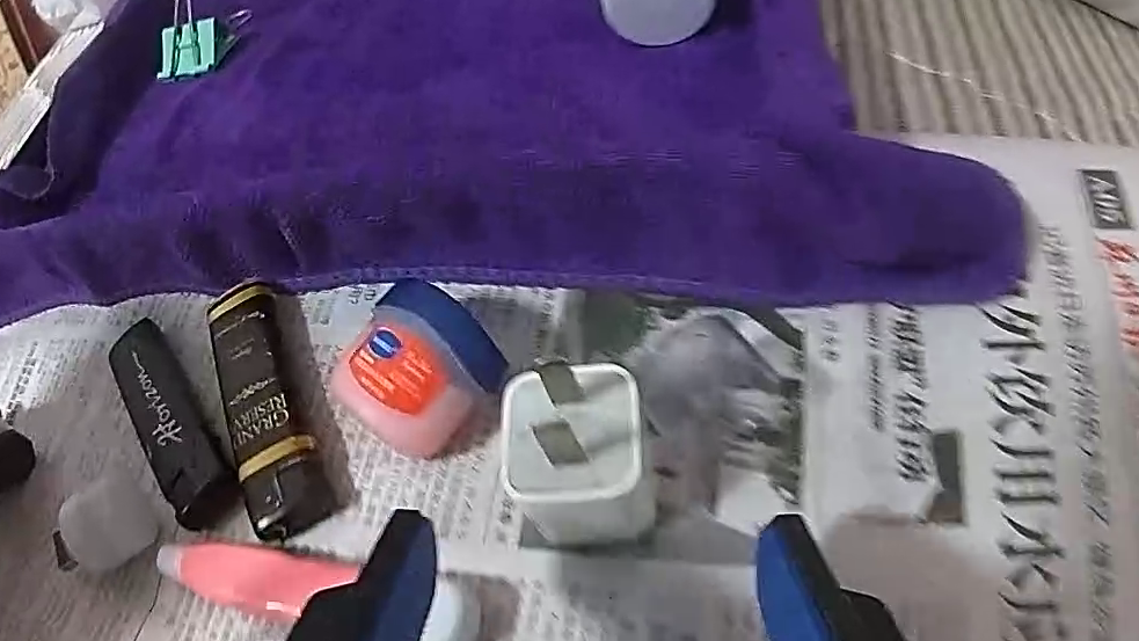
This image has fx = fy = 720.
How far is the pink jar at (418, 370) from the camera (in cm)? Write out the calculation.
Real size: about 3.5 cm
Endpoints: (371, 428), (468, 311)
Size in the image = sqrt((468 - 371)^2 + (428 - 311)^2) = 152 px
Depth = focal length * real size / size in the image = 720 * 3.5 / 152 = 16.6 cm
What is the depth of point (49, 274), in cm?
21.1
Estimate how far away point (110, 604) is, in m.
0.15
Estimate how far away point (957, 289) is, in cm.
15.4
